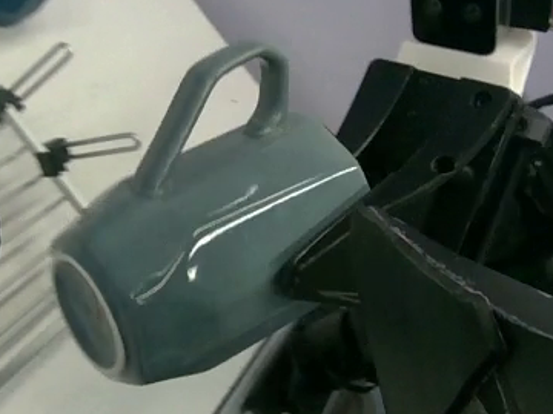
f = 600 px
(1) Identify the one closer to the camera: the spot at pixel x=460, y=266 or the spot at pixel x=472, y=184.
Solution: Closer: the spot at pixel x=460, y=266
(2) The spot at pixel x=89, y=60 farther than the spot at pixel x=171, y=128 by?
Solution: Just about 0.380 m.
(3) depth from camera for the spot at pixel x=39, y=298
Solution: It's about 0.441 m away.
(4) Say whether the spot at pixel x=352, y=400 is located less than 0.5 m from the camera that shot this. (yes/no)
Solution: no
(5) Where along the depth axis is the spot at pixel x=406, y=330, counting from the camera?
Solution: Its depth is about 0.119 m.
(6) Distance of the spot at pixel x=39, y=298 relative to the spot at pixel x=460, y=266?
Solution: Straight line: 0.396 m.
